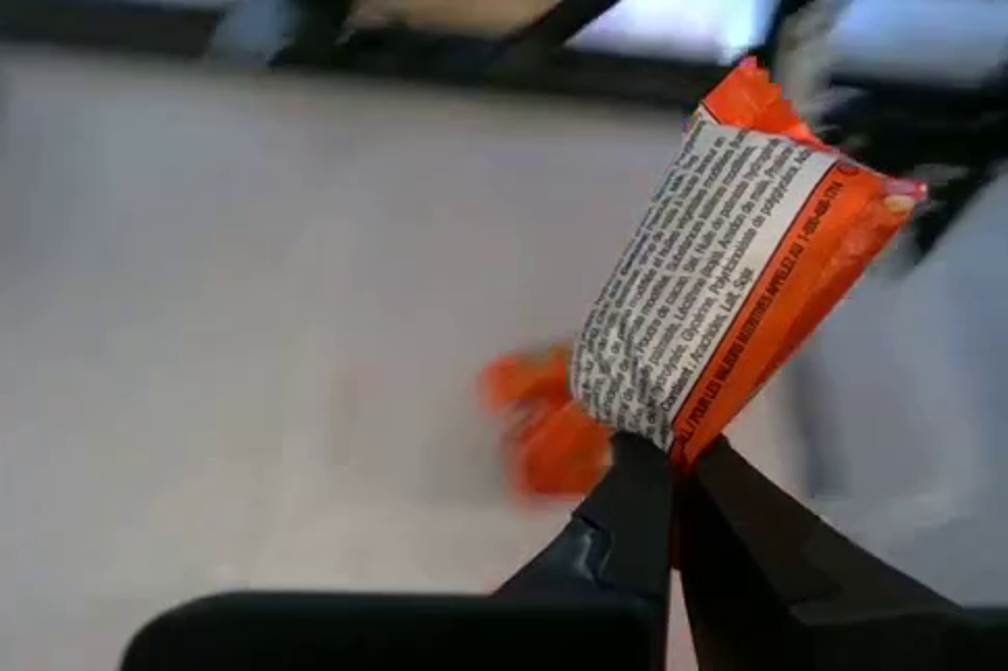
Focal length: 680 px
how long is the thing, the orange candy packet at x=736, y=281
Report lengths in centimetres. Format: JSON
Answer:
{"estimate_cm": 5.0}
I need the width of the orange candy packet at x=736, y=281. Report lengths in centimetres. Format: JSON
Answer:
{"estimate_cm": 3.0}
